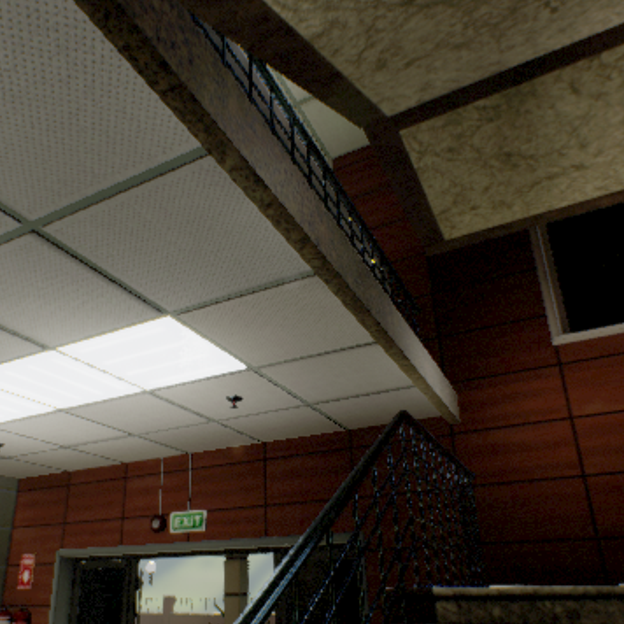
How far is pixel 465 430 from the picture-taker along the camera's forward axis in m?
5.29

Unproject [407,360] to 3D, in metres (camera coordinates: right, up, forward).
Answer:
(0.64, -0.35, 3.88)

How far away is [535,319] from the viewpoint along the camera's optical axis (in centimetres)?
548

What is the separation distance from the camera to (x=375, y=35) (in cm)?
292

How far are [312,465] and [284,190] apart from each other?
3971 millimetres

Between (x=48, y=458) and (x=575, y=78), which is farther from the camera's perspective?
(x=48, y=458)

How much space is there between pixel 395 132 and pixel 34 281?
2978mm

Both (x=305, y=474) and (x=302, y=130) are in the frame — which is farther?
(x=305, y=474)

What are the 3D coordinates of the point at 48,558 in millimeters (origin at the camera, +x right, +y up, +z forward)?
(-3435, -3206, 6691)

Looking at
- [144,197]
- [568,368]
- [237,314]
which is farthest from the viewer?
[568,368]

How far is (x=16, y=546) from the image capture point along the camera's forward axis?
275 inches

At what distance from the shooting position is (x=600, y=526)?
4551mm

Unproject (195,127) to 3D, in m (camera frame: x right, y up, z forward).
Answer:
(-0.40, 0.61, 1.95)

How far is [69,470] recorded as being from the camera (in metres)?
7.06

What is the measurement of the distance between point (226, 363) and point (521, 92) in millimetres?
2868

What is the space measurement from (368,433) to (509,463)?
1332mm

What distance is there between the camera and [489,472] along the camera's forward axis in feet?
16.6

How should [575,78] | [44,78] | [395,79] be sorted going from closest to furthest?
1. [44,78]
2. [395,79]
3. [575,78]

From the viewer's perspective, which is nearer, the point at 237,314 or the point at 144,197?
the point at 144,197

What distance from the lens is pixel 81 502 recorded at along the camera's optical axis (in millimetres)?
6837

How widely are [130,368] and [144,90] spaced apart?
2530 millimetres

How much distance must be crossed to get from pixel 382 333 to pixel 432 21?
1622 millimetres

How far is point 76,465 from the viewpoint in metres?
6.80
